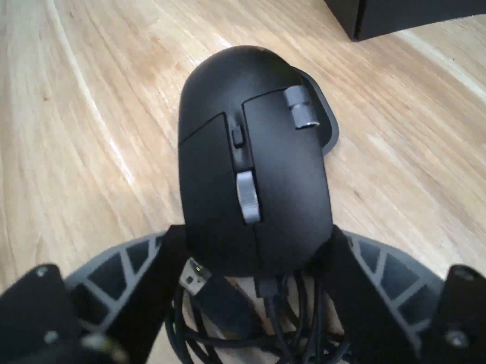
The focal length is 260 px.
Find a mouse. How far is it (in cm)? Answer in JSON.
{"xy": [253, 178], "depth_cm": 9.3}
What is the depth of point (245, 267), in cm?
9.2
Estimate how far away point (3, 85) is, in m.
0.209
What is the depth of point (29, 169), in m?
0.165
